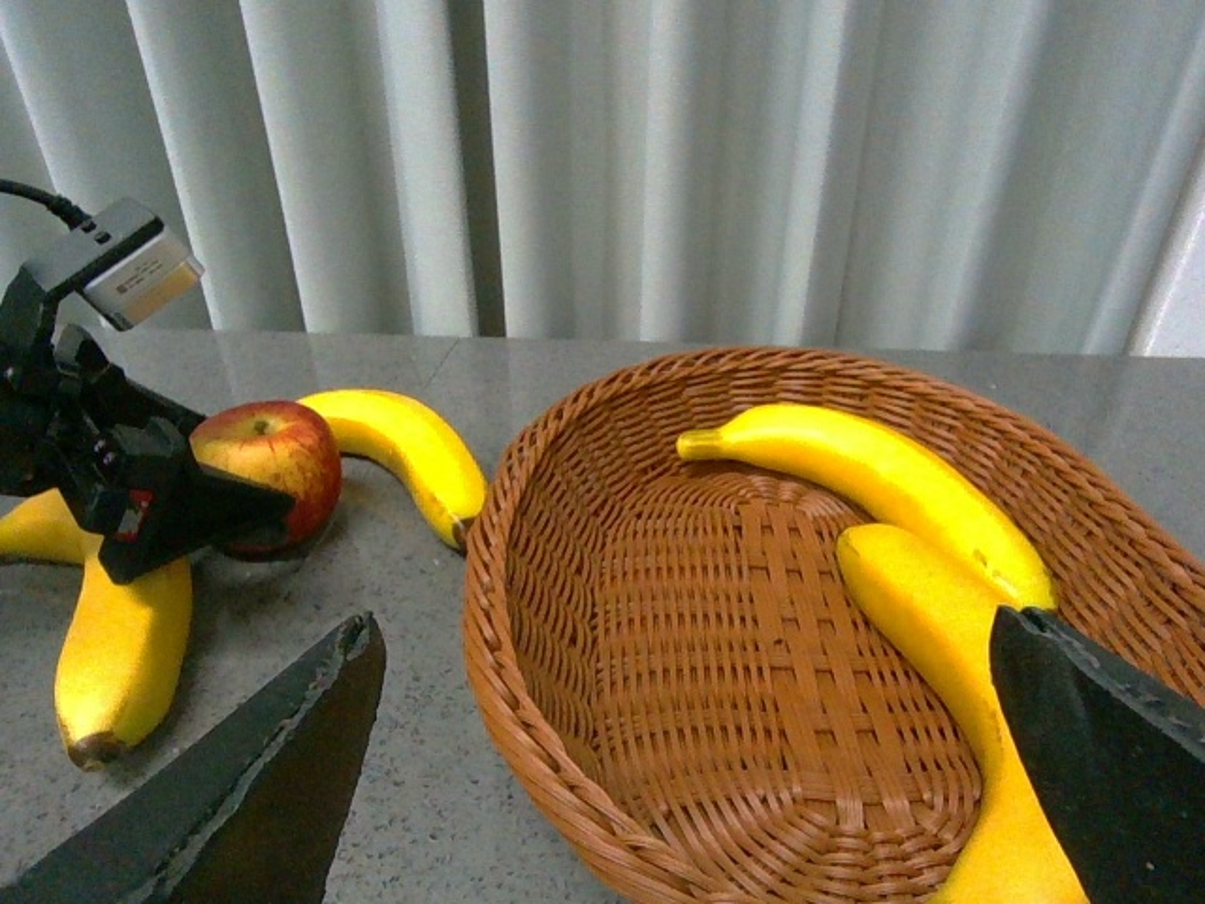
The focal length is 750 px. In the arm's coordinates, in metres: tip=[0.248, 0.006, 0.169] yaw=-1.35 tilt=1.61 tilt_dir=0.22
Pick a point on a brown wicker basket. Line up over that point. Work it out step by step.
Brown wicker basket: pixel (691, 701)
Going straight down, the gripper lands: below the picture
Error right in the picture ≈ 0.022 m
Error up in the picture ≈ 0.128 m
Picture right, in the arm's axes = (cos(yaw), sin(yaw)) = (cos(-1.35), sin(-1.35)) = (0.219, -0.976)
Picture up, in the arm's axes = (-sin(yaw), cos(yaw)) = (0.976, 0.219)
Move = error right * picture right + error up * picture up = 0.022 * (0.219, -0.976) + 0.128 * (0.976, 0.219) = (0.130, 0.007) m
New position = tip + move = (0.248, 0.006) + (0.130, 0.007) = (0.378, 0.013) m
Length of the move = sqrt(0.130^2 + 0.007^2) = 0.130 m
Lined up before the move (within 0.02 m)? 0.130 >= 0.02, so no
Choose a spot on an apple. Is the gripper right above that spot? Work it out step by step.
Apple: pixel (277, 443)
Going straight down, the gripper lands: below the picture
Error right in the picture ≈ -0.164 m
Error up in the picture ≈ 0.235 m
Picture right, in the arm's axes = (cos(yaw), sin(yaw)) = (cos(-1.35), sin(-1.35)) = (0.219, -0.976)
Picture up, in the arm's axes = (-sin(yaw), cos(yaw)) = (0.976, 0.219)
Move = error right * picture right + error up * picture up = -0.164 * (0.219, -0.976) + 0.235 * (0.976, 0.219) = (0.193, 0.212) m
New position = tip + move = (0.248, 0.006) + (0.193, 0.212) = (0.441, 0.218) m
Length of the move = sqrt(0.193^2 + 0.212^2) = 0.287 m
Lined up (within 0.02 m)? 0.287 >= 0.02, so no
